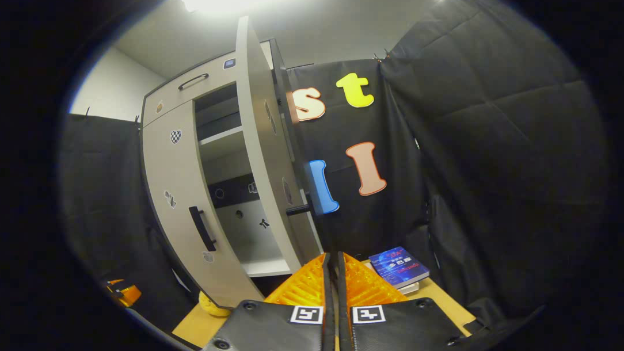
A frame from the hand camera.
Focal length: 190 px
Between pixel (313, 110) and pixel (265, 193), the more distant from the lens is pixel (313, 110).
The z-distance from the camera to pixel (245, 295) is 455 millimetres.
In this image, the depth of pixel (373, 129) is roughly 989 millimetres.
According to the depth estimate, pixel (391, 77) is 904 millimetres from the camera.
